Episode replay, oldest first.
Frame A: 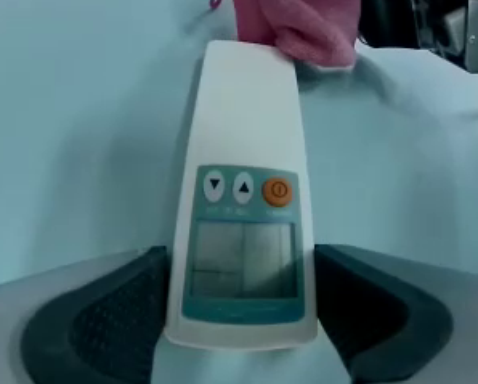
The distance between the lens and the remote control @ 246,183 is 10 centimeters.
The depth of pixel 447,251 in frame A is 12 centimeters.
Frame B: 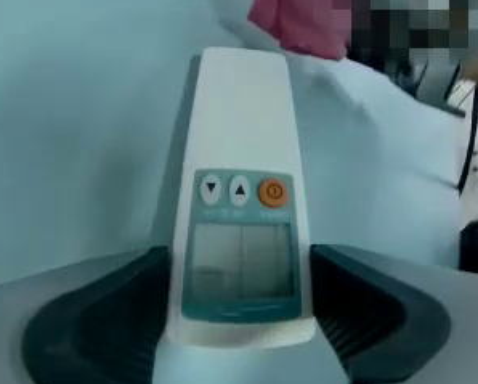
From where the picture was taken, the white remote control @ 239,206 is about 10 centimeters away.
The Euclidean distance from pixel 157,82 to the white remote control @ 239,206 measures 9 centimeters.
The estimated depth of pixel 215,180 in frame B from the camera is 10 centimeters.
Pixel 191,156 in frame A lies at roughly 11 centimeters from the camera.
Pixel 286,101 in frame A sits 12 centimeters from the camera.
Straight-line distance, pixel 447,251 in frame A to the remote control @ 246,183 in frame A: 13 centimeters.
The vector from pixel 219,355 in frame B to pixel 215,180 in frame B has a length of 8 centimeters.
